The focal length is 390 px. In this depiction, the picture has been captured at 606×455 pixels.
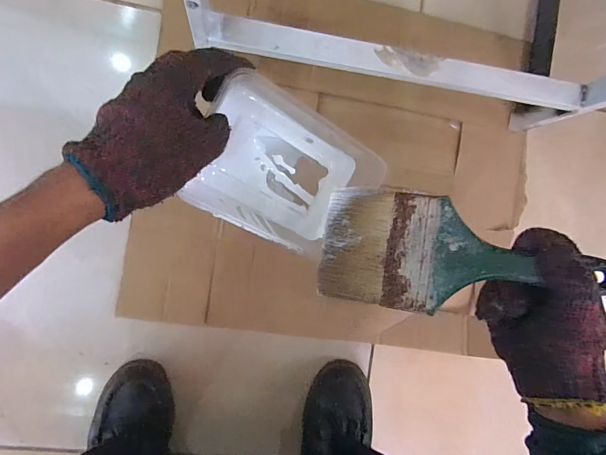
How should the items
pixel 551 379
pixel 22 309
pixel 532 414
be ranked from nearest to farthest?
pixel 551 379 < pixel 532 414 < pixel 22 309

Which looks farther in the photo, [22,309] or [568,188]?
[568,188]

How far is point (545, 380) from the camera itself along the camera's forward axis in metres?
0.291

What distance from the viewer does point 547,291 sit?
0.288 m

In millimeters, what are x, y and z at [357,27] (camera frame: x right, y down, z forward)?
(79, -291, 561)

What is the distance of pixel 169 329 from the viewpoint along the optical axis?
1.746 feet

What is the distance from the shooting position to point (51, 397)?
0.512 meters

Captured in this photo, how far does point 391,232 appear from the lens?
32.3 centimetres

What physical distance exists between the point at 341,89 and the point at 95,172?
410mm

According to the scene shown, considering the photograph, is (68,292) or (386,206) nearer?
(386,206)

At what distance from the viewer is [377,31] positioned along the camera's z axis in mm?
565

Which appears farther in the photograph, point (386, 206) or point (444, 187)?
point (444, 187)

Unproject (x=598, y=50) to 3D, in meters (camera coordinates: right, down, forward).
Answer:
(0.488, -0.292, 0.637)

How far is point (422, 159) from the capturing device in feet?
1.922

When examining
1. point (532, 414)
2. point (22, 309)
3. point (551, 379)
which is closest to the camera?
point (551, 379)

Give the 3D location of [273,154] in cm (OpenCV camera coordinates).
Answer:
(-2.9, -7.2, 37.8)

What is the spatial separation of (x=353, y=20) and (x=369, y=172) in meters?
0.298

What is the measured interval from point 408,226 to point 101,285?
415 mm

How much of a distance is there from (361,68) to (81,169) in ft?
1.059

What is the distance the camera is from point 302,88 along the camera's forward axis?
54.5cm

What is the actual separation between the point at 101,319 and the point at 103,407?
111mm

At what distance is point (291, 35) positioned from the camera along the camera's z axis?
41.9 cm

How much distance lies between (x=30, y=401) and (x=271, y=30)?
1.818 ft
